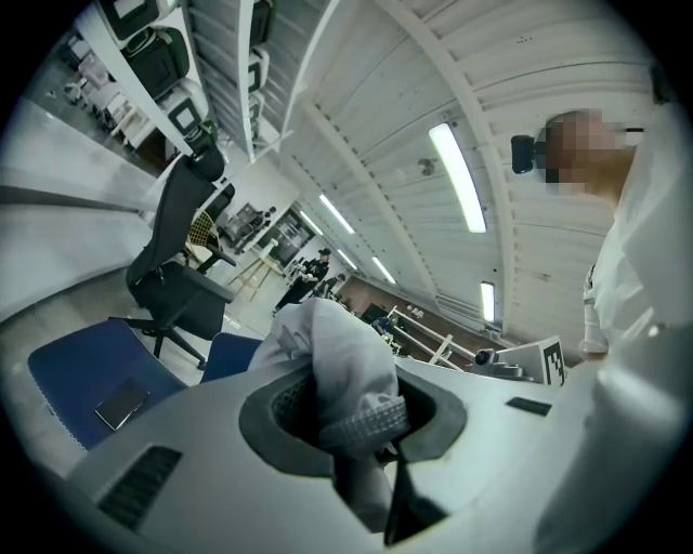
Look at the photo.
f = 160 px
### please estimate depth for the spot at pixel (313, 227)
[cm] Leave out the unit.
461

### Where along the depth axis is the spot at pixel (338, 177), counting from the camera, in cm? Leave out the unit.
321

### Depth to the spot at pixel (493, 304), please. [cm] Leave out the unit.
219

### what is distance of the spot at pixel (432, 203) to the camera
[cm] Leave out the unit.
216

